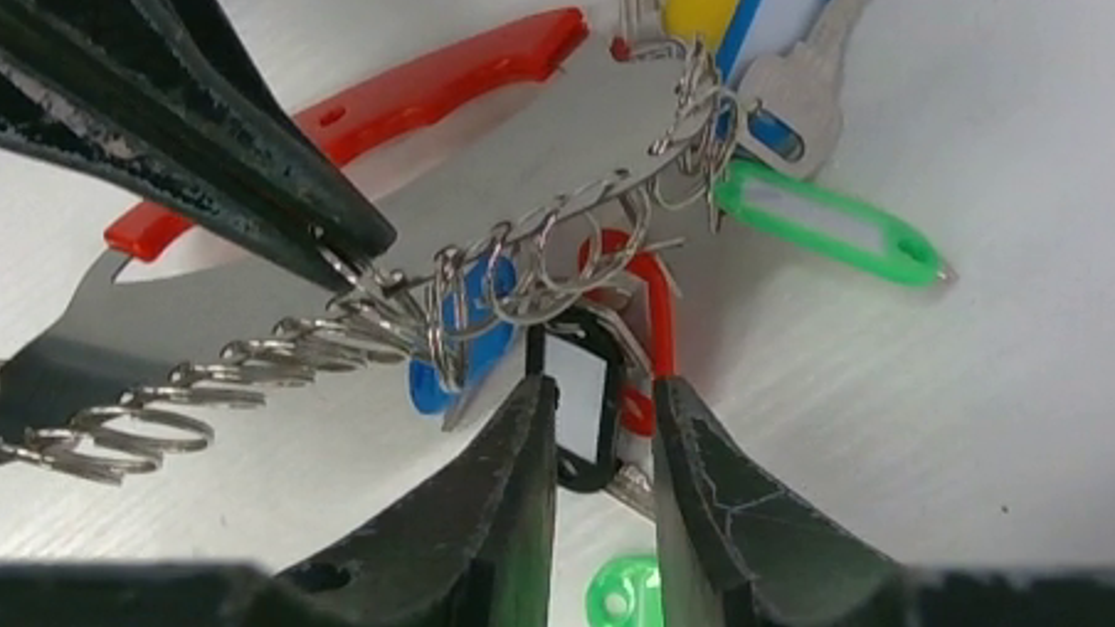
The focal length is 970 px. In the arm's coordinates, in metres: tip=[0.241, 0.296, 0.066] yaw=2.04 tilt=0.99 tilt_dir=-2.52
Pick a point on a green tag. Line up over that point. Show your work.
Green tag: pixel (625, 613)
Where the gripper would land: (668, 385)
Gap right in the image ≈ -0.010 m
Gap up in the image ≈ -0.048 m
Image right, in the arm's axes = (cos(yaw), sin(yaw)) = (cos(2.04), sin(2.04)) = (-0.452, 0.892)
Image up, in the arm's axes = (-sin(yaw), cos(yaw)) = (-0.892, -0.452)
Move = gap right · image right + gap up · image up = -0.010 · (-0.452, 0.892) + (-0.048) · (-0.892, -0.452) = (0.047, 0.013) m
Target = tip + move = (0.241, 0.296) + (0.047, 0.013) = (0.288, 0.309) m
Length of the move = √(0.047² + 0.013²) = 0.049 m
Lined up to begin with (within 0.02 m)? 0.049 ≥ 0.02, so no
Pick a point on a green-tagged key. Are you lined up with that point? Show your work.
Green-tagged key: pixel (810, 218)
Where the gripper would land: (668, 385)
Gap right in the image ≈ 0.030 m
Gap up in the image ≈ 0.033 m
Image right, in the arm's axes = (cos(yaw), sin(yaw)) = (cos(2.04), sin(2.04)) = (-0.452, 0.892)
Image up, in the arm's axes = (-sin(yaw), cos(yaw)) = (-0.892, -0.452)
Move = gap right · image right + gap up · image up = 0.030 · (-0.452, 0.892) + 0.033 · (-0.892, -0.452) = (-0.043, 0.012) m
Target = tip + move = (0.241, 0.296) + (-0.043, 0.012) = (0.198, 0.308) m
Length of the move = √((-0.043)² + 0.012²) = 0.045 m
Lined up (within 0.02 m)? 0.045 ≥ 0.02, so no
